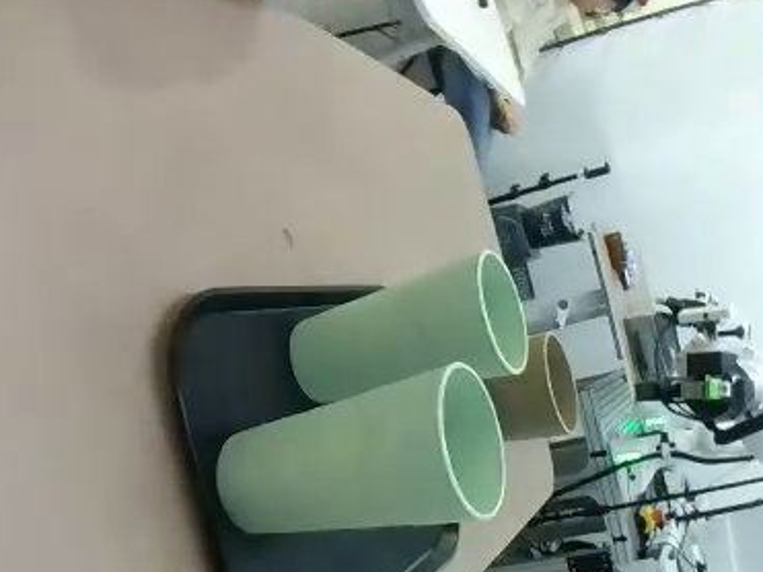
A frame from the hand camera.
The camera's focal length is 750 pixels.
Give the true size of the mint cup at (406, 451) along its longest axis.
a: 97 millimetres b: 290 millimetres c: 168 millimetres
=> c: 168 millimetres
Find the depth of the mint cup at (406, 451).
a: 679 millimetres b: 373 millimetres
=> b: 373 millimetres
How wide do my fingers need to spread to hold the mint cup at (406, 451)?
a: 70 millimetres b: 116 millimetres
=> a: 70 millimetres
